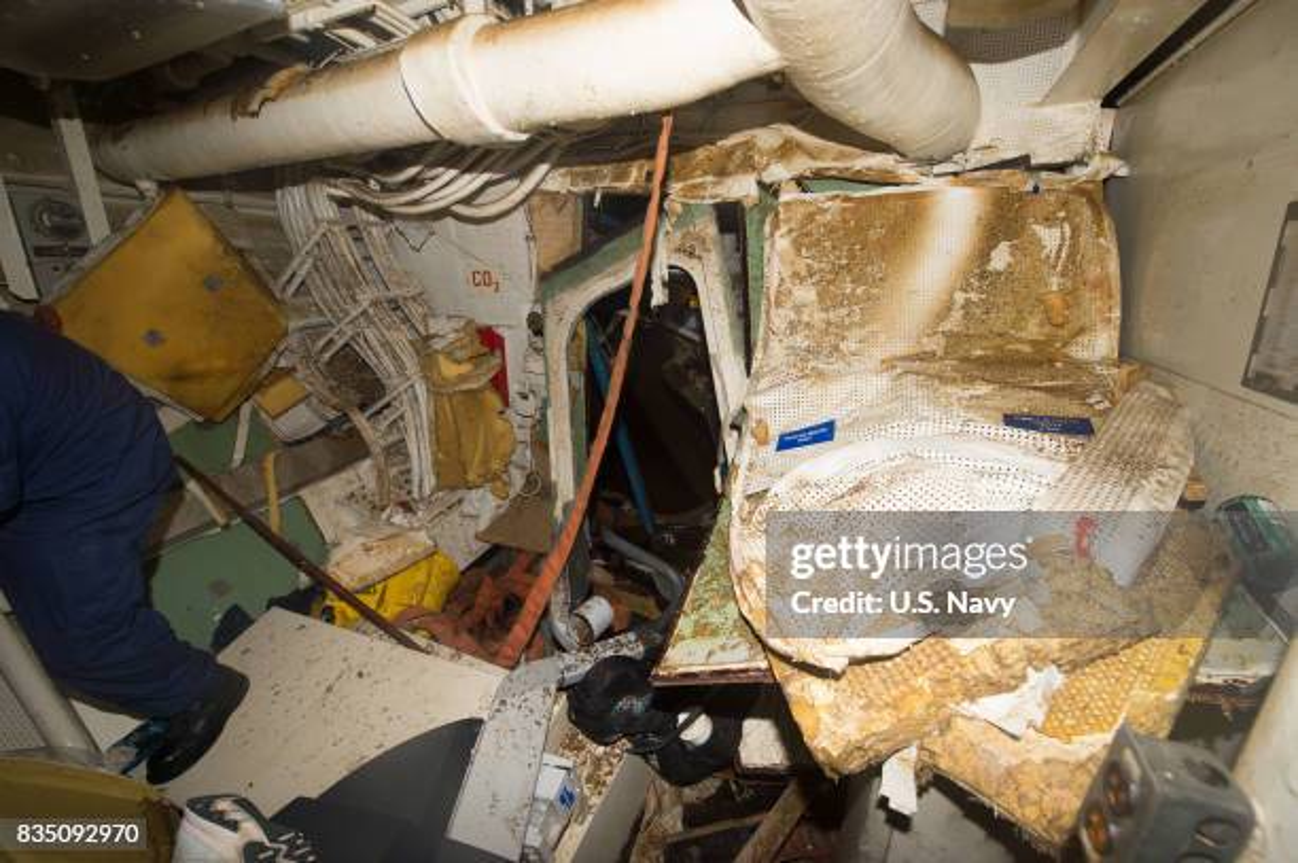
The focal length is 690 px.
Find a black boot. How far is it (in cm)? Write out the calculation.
Location: (198, 728)
Endpoints: (151, 783), (240, 675)
Size in the image = √((240 - 151)² + (783 - 675)²) = 140 px
Real size ≈ 27.3 cm
Depth = focal length × real size / size in the image = 690 × 27.3 / 140 = 134.6 cm
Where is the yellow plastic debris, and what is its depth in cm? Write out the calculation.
Location: (177, 310)
Endpoints: (98, 249), (259, 376)
Size in the image = √((259 - 98)² + (376 - 249)²) = 205 px
Real size ≈ 48.9 cm
Depth = focal length × real size / size in the image = 690 × 48.9 / 205 = 164.6 cm
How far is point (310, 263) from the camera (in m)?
1.85
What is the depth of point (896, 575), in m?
0.80
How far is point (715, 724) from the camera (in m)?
1.41
